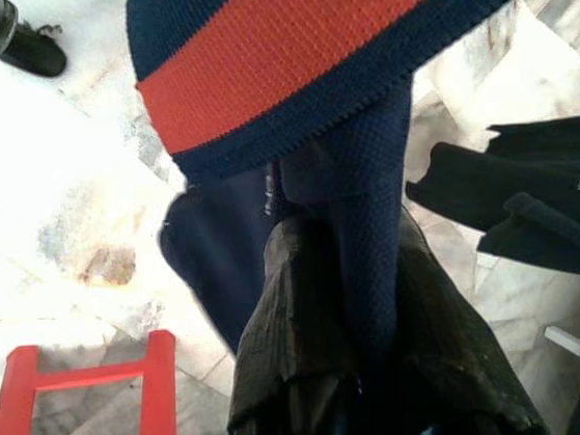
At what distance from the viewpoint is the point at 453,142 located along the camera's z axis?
1.05 meters

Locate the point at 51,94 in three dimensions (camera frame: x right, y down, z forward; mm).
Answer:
(-429, -220, 741)

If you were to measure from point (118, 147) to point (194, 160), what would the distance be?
813mm

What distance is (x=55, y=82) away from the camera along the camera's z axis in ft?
2.41

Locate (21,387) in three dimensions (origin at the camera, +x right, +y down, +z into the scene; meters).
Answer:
(-0.501, 0.317, 0.771)

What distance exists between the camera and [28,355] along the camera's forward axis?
836mm

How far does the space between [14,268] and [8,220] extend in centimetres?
9.7

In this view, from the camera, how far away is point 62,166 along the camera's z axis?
0.78 m

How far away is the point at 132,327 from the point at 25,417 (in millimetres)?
248

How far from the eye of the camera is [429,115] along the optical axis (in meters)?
1.01

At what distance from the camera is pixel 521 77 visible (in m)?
1.07

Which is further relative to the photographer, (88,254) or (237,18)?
(88,254)

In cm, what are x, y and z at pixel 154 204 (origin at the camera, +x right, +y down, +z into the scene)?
(-27.9, -2.8, 85.8)

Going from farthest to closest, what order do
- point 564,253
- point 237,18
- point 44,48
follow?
point 44,48 > point 564,253 > point 237,18

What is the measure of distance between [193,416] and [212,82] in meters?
1.12

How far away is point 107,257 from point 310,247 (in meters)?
0.88

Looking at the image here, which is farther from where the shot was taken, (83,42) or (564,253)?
(83,42)

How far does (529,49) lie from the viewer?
3.447 feet

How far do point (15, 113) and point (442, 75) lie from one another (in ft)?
2.98

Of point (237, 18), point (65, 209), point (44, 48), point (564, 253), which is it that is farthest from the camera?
point (65, 209)

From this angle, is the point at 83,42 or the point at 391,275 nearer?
the point at 391,275

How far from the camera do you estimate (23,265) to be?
81.0 cm

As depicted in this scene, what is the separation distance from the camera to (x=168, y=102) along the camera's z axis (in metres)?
0.07
